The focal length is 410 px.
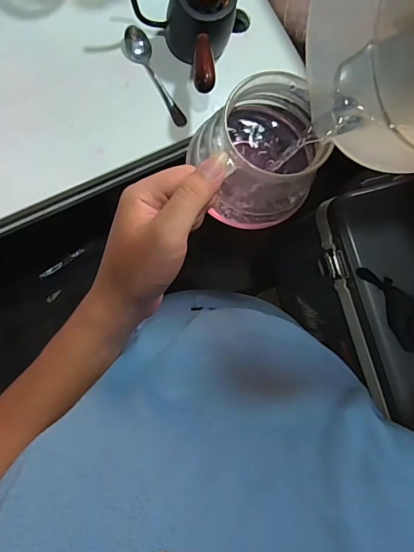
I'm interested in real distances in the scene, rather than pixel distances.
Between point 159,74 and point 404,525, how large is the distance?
0.482 m

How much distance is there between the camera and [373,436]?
0.830ft

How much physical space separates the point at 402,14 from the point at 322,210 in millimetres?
382

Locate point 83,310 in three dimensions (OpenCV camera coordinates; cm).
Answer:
(-8.6, 2.4, 28.1)

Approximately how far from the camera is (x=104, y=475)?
0.200 m

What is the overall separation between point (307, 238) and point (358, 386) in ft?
1.900

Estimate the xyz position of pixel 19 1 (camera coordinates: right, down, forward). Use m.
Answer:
(-0.236, -0.347, 0.473)

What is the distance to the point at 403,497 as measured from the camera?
211mm

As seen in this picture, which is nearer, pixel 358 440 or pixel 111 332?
pixel 358 440

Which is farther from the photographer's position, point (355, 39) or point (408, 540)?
point (355, 39)

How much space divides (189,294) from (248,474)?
0.251m

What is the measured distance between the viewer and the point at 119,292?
264 mm

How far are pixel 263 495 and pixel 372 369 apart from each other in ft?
1.643

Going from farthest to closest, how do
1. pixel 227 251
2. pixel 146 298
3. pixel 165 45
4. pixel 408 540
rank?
pixel 227 251, pixel 165 45, pixel 146 298, pixel 408 540

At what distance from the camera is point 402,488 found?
21.6cm

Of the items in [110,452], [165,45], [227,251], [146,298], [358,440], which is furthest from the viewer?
[227,251]

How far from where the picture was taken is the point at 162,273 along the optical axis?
0.260m

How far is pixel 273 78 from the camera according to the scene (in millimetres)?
282

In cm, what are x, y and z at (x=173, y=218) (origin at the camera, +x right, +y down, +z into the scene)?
(-2.1, -3.6, 25.1)

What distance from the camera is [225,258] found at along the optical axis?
1422 mm

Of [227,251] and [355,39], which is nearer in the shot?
[355,39]

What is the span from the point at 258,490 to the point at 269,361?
12.4 cm

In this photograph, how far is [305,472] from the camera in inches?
8.59
